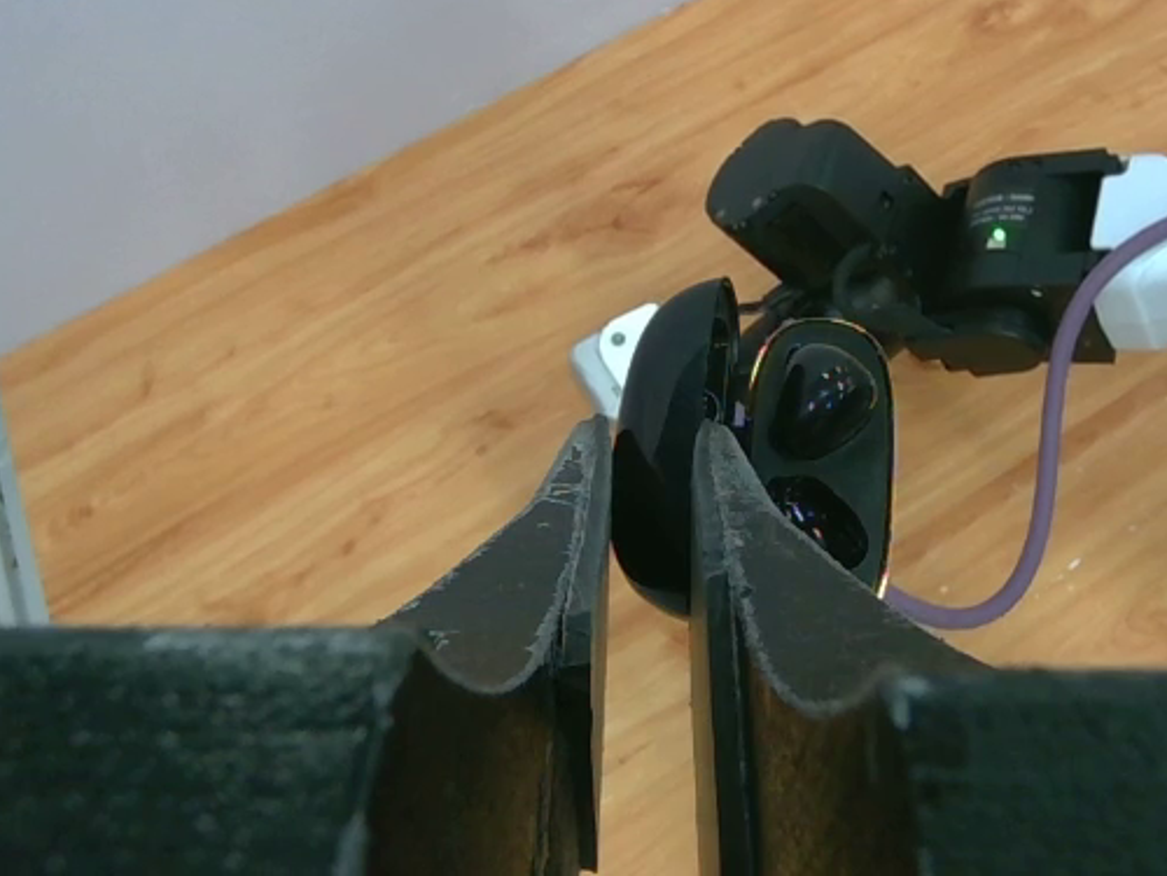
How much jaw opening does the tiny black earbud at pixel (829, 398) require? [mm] Best guess: 14 mm.
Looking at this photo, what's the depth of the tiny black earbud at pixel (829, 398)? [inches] About 6.0 in.
